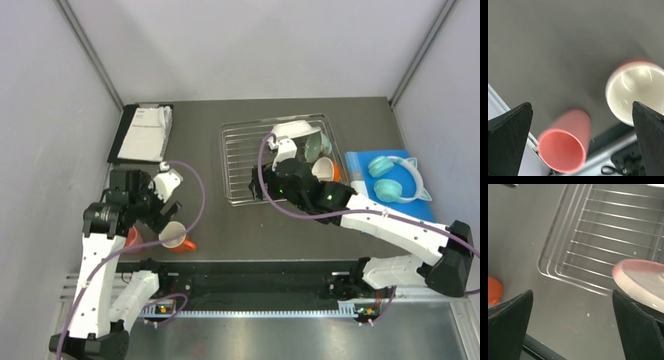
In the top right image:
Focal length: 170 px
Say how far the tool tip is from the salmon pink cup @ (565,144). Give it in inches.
The gap from the gripper tips to the salmon pink cup @ (565,144) is around 8.2 inches.
